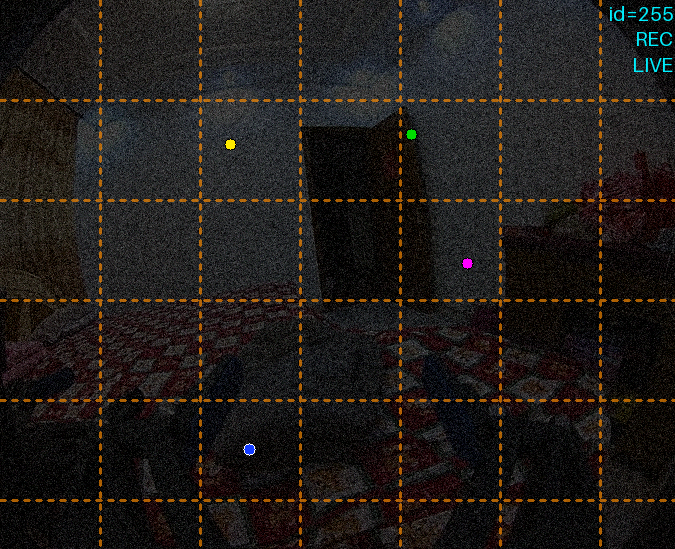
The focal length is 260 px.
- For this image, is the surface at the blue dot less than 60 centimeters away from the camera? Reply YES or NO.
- YES
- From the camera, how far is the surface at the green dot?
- 192 centimeters
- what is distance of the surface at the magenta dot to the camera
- 180 centimeters
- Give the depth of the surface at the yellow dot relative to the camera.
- 220 centimeters
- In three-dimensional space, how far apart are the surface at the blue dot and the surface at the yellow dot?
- 271 centimeters
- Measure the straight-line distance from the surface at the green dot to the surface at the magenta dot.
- 121 centimeters
